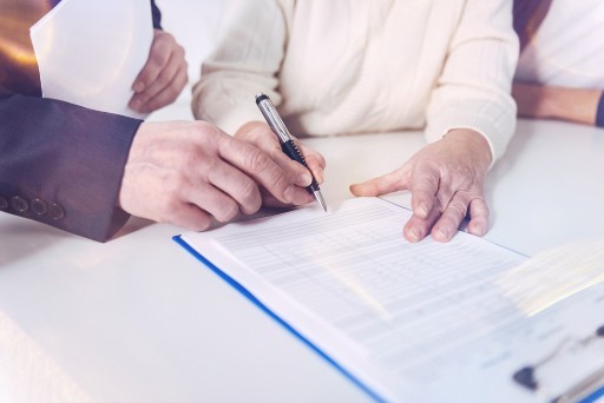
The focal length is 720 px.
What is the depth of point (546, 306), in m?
0.52
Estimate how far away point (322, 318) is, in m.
0.49
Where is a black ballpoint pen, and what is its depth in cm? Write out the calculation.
Pixel: (287, 141)
Edge pixels: (258, 94), (326, 210)
Size in the image = sqrt((326 - 258)^2 + (210 - 94)^2) = 134 px
Actual size: about 12.5 cm
Depth = focal length * actual size / size in the image = 720 * 12.5 / 134 = 67.2 cm
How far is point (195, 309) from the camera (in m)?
0.51
